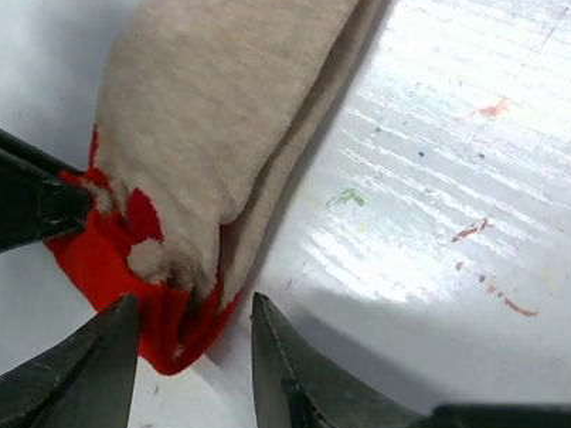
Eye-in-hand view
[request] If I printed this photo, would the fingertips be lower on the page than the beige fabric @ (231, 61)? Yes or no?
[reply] yes
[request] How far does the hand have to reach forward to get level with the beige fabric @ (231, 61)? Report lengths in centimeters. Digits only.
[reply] 5.8
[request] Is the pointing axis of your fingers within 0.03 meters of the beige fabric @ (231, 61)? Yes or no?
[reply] no
